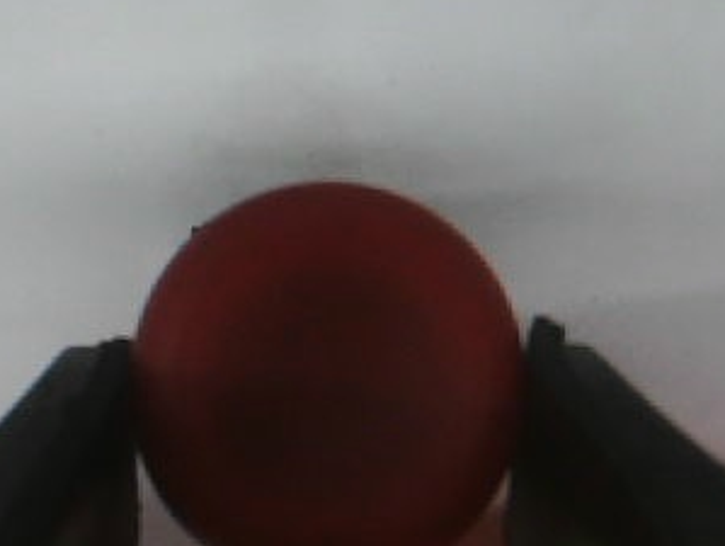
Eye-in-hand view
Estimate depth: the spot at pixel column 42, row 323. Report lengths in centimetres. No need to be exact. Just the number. 20
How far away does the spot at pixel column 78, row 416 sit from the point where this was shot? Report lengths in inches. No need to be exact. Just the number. 4
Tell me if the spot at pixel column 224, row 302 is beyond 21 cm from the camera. no
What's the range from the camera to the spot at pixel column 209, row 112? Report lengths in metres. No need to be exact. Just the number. 0.21
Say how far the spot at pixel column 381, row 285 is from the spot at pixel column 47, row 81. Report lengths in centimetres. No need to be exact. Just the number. 11
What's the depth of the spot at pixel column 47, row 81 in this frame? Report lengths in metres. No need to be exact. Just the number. 0.20
